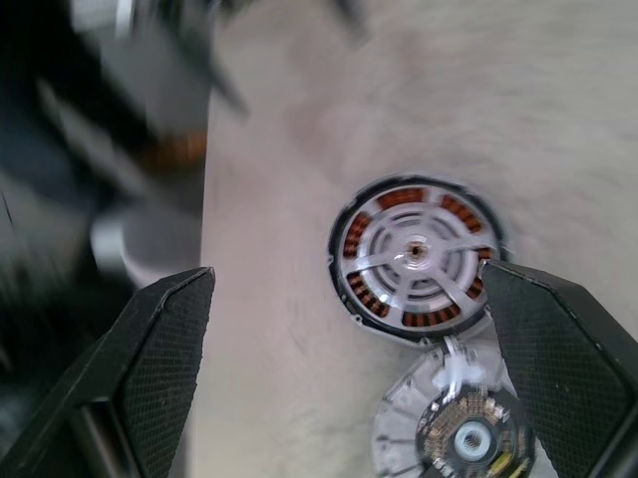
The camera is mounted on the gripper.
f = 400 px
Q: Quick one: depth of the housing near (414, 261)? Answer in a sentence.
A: The housing near (414, 261) has a depth from the camera of 210 mm.
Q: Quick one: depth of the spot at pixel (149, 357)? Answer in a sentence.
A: The spot at pixel (149, 357) has a depth from the camera of 66 mm.
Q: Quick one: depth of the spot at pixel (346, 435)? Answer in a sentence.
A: The spot at pixel (346, 435) has a depth from the camera of 200 mm.
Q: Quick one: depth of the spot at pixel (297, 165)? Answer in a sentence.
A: The spot at pixel (297, 165) has a depth from the camera of 253 mm.
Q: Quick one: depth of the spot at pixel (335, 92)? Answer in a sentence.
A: The spot at pixel (335, 92) has a depth from the camera of 264 mm.
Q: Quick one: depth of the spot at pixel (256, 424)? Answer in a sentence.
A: The spot at pixel (256, 424) has a depth from the camera of 212 mm.
